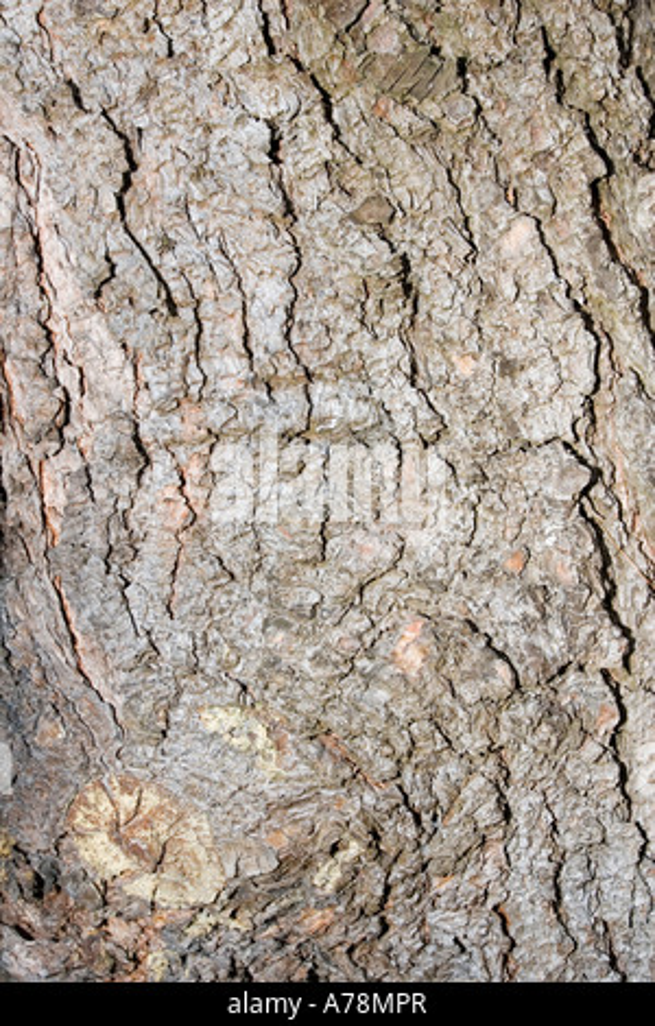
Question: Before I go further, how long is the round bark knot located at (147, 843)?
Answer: 70 millimeters

